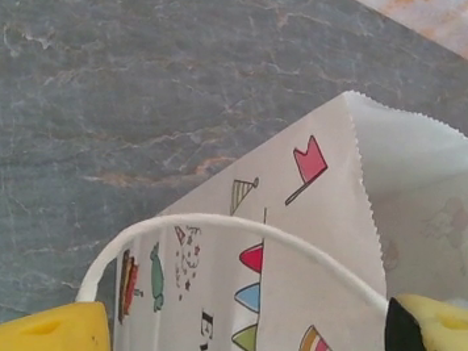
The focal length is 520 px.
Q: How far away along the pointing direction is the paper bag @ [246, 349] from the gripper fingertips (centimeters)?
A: 4.7
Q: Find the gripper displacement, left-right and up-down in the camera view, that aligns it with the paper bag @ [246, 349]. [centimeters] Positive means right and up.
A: [0.1, -5.9]
